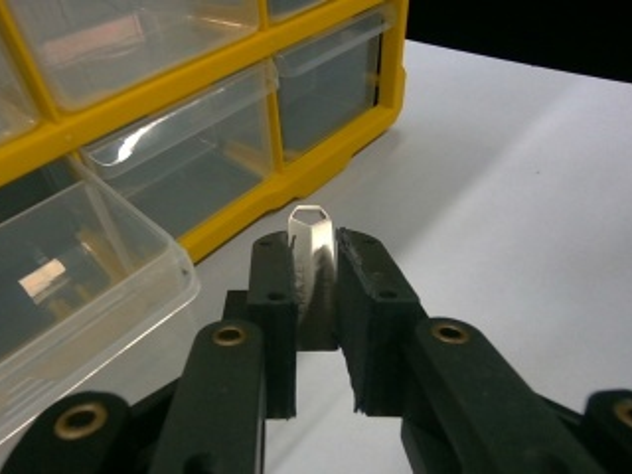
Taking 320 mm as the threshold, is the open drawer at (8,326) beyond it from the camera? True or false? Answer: false
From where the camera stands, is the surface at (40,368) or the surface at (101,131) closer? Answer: the surface at (40,368)
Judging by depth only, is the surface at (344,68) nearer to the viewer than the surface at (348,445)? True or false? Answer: false
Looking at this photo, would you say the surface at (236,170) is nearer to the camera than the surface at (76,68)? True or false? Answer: false
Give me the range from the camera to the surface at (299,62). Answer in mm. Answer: 250 mm
